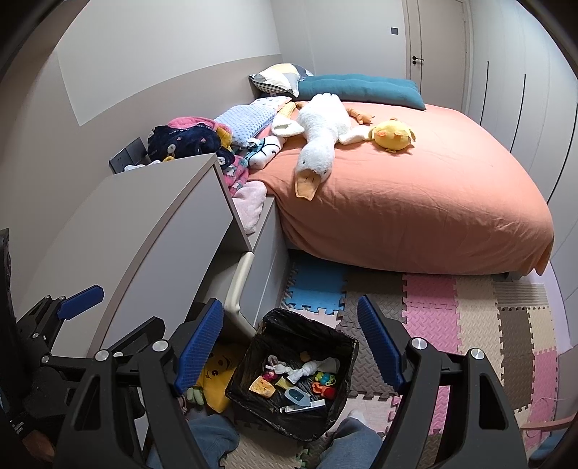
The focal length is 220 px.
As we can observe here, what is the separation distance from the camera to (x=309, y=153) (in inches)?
29.85

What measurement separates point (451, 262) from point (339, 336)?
0.65 meters

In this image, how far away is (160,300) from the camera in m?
0.31

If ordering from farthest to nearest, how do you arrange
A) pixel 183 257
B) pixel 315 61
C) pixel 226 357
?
pixel 315 61
pixel 226 357
pixel 183 257

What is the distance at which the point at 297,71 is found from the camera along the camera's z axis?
157.7 cm

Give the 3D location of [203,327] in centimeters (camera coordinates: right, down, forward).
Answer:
(-4.2, 4.0, 9.6)

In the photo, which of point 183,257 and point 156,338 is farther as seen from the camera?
point 183,257

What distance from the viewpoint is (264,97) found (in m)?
1.64

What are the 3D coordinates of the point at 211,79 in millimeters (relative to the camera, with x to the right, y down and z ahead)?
(-475, -982, 1000)

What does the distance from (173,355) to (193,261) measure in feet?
1.17

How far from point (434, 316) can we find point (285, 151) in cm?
102.5

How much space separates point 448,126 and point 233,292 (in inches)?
64.81

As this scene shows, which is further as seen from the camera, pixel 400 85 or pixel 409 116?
pixel 400 85

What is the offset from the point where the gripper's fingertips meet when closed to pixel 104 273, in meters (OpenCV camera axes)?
(-0.279, 0.008, 0.112)

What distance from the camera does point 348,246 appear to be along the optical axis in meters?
0.91

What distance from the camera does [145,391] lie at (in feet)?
0.16

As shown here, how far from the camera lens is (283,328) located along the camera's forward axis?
0.74 metres

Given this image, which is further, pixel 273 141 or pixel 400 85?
pixel 400 85

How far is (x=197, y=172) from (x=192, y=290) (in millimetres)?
225

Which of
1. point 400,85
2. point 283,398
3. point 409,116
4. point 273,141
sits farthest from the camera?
point 400,85

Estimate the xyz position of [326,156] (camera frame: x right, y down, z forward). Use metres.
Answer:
(0.128, -0.314, 0.752)

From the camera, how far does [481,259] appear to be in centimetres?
75.8

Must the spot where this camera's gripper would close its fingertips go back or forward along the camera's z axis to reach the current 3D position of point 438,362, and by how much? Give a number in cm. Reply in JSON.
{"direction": "back", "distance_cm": 6.6}

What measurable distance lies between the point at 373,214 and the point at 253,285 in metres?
0.49

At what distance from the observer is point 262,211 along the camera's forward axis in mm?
776

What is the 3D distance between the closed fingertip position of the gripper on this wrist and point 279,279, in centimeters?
85.5

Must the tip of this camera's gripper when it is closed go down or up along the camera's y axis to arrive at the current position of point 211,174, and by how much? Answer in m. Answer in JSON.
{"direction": "up", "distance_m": 0.180}
